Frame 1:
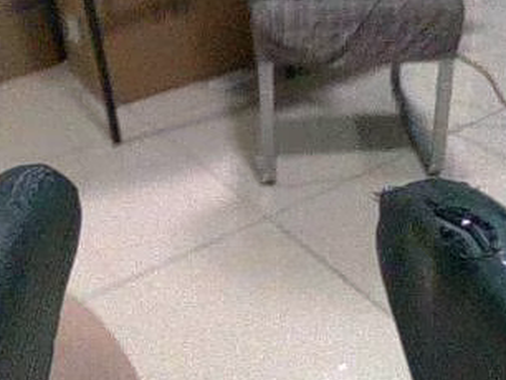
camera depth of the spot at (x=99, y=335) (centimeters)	69.4
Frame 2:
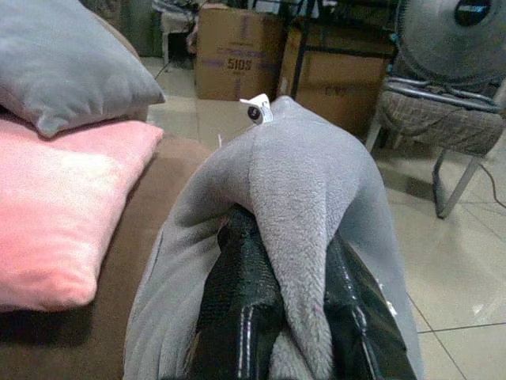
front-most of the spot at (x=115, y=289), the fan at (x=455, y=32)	spot at (x=115, y=289)
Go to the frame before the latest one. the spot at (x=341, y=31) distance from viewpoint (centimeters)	128.8
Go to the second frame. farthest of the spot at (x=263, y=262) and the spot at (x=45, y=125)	spot at (x=45, y=125)
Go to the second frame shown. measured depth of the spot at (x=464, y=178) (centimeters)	115.6
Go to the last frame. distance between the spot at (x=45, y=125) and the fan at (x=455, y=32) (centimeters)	122.3
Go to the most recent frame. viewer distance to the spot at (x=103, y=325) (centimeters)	30.8
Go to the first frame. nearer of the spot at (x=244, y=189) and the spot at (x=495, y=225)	spot at (x=495, y=225)
